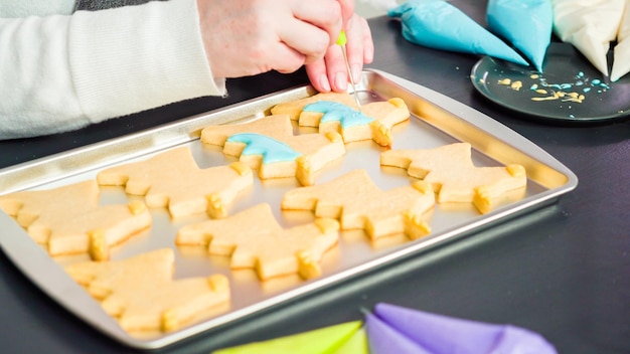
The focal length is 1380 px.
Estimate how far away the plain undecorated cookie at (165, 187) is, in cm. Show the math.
Opposite edges: (98, 173), (227, 210)
Real size: about 9.6 cm
Size in pixels = sqrt((227 - 98)^2 + (210 - 173)^2) = 134 px
Depth = focal length * real size / size in pixels = 1380 * 9.6 / 134 = 98.9 cm
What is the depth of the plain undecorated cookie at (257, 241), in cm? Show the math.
Opposite edges: (175, 237), (321, 271)
Real size: about 9.8 cm
Size in pixels = sqrt((321 - 175)^2 + (271 - 237)^2) = 150 px
Depth = focal length * real size / size in pixels = 1380 * 9.8 / 150 = 90.2 cm
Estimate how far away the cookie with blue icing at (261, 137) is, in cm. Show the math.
Opposite edges: (201, 131), (343, 155)
Real size: about 10.7 cm
Size in pixels = sqrt((343 - 201)^2 + (155 - 131)^2) = 144 px
Depth = focal length * real size / size in pixels = 1380 * 10.7 / 144 = 102.5 cm
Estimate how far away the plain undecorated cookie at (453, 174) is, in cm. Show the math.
Opposite edges: (380, 155), (525, 191)
Real size: about 10.5 cm
Size in pixels = sqrt((525 - 380)^2 + (191 - 155)^2) = 149 px
Depth = focal length * real size / size in pixels = 1380 * 10.5 / 149 = 97.2 cm
